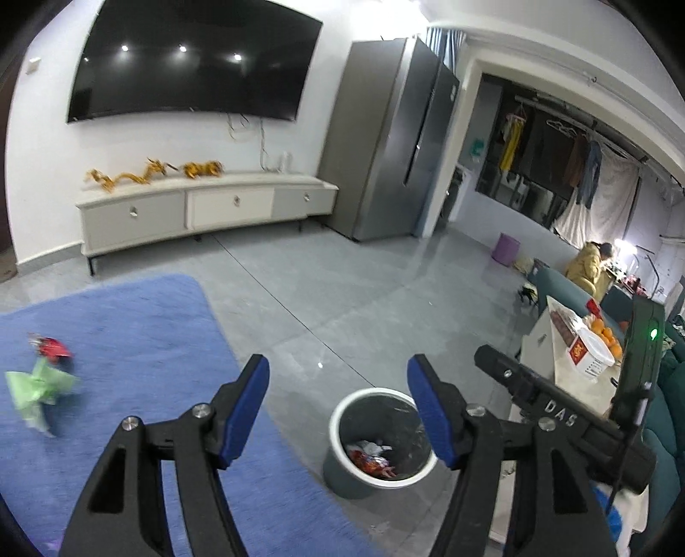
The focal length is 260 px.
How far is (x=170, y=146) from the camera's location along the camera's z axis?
3.793 ft

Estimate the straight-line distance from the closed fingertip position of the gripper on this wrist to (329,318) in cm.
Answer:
108.2

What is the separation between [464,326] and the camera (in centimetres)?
143.1

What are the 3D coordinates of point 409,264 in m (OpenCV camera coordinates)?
(0.551, -0.186, 1.998)

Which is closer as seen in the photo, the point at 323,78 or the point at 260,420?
the point at 260,420

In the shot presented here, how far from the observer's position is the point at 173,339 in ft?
1.005

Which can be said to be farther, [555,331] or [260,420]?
[555,331]

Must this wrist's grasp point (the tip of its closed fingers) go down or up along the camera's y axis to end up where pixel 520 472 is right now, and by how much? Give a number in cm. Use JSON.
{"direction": "down", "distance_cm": 2.8}

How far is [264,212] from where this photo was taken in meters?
1.652

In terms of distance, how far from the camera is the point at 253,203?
1555 mm

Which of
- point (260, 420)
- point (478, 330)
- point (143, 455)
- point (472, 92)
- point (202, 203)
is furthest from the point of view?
point (472, 92)

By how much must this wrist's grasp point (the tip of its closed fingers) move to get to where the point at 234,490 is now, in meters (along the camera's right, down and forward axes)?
(-0.098, 0.156, 0.048)

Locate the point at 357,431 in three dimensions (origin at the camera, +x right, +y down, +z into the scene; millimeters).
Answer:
(49, 377, 619)

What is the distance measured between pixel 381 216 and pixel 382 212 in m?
0.035

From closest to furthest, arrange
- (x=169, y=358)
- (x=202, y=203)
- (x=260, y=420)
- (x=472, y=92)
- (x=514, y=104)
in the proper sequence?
(x=260, y=420)
(x=169, y=358)
(x=202, y=203)
(x=472, y=92)
(x=514, y=104)

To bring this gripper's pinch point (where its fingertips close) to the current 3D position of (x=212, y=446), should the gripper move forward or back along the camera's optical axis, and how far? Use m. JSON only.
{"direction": "back", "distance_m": 0.068}

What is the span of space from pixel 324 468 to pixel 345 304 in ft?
2.832

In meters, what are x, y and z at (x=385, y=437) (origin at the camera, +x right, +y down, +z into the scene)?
(0.127, 0.402, 0.621)

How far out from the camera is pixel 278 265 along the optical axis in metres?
1.495

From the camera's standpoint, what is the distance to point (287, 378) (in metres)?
0.858

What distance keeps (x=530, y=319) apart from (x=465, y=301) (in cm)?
74.5

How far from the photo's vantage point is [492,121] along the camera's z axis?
2.763 meters

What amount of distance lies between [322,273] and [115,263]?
125.4cm

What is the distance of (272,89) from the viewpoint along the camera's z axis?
1344mm

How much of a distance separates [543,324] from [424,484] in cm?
93.6

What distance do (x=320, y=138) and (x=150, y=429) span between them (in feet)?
7.531

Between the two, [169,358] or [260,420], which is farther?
[169,358]
